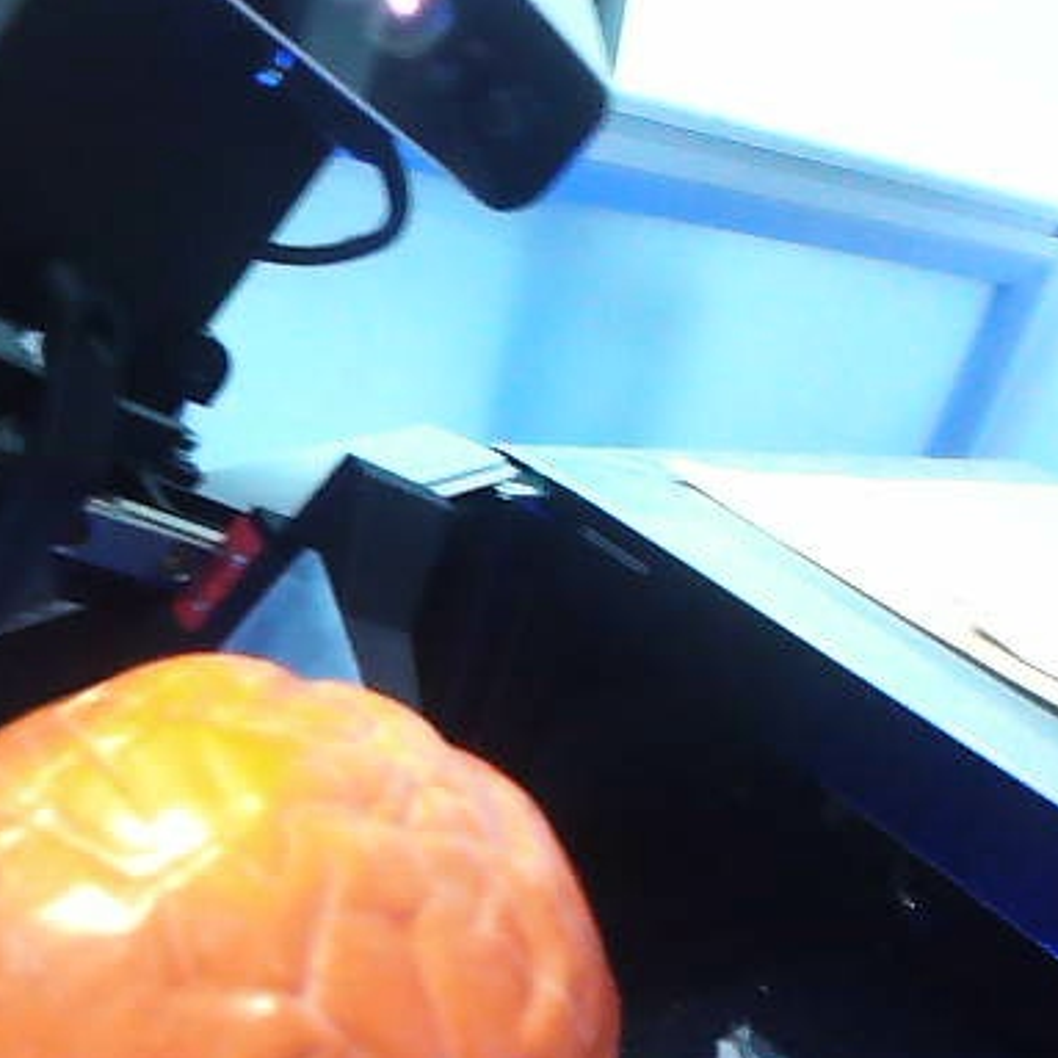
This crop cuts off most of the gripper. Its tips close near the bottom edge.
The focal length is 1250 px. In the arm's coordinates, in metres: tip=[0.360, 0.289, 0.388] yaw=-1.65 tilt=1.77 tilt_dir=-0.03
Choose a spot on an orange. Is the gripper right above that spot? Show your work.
Orange: at (197, 954)
Where the gripper would land: (232, 1050)
Error right in the picture ≈ -0.005 m
Error up in the picture ≈ -0.003 m
Picture right, in the arm's axes = (cos(yaw), sin(yaw)) = (cos(-1.65), sin(-1.65)) = (-0.079, -0.997)
Picture up, in the arm's axes = (-sin(yaw), cos(yaw)) = (0.997, -0.079)
Move = error right × picture right + error up × picture up = -0.005 × (-0.079, -0.997) + (-0.003) × (0.997, -0.079) = (-0.003, 0.005) m
Goal = tip + move = (0.360, 0.289) + (-0.003, 0.005) = (0.357, 0.294) m
Distance to move = √((-0.003)² + 0.005²) = 0.006 m
Lined up (within 0.02 m)? 0.006 < 0.02, so yes
